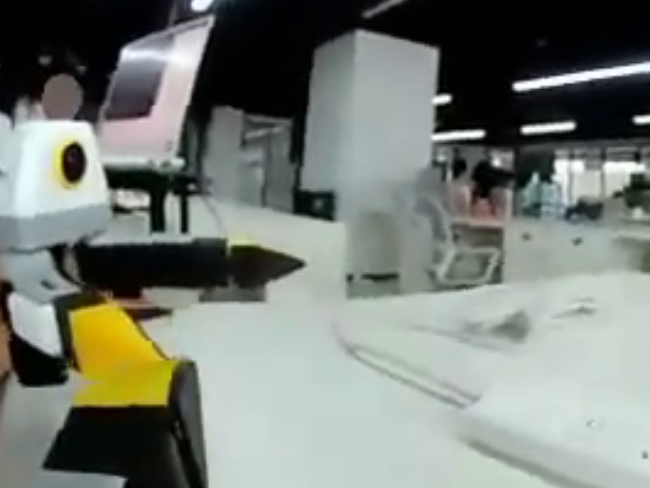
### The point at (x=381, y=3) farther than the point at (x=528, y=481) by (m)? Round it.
4.2 metres

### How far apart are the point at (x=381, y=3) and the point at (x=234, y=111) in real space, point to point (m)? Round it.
2.1 metres

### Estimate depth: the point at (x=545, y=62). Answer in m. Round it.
4.7 metres

